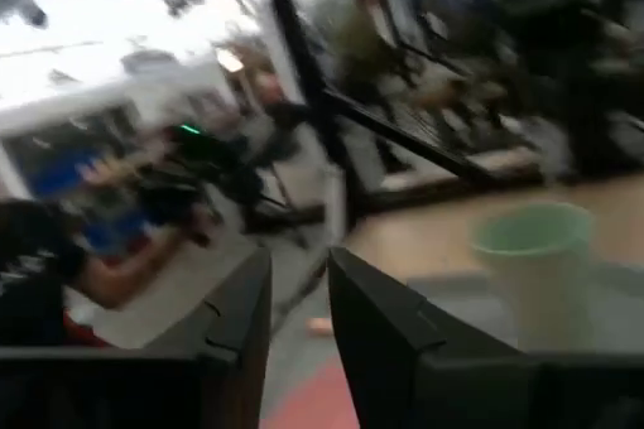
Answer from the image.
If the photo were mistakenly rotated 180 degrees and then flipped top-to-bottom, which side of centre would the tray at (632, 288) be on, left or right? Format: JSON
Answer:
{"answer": "left"}
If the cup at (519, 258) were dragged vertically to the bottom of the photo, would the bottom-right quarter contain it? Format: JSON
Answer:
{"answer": "yes"}
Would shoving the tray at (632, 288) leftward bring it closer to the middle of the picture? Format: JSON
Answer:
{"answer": "yes"}
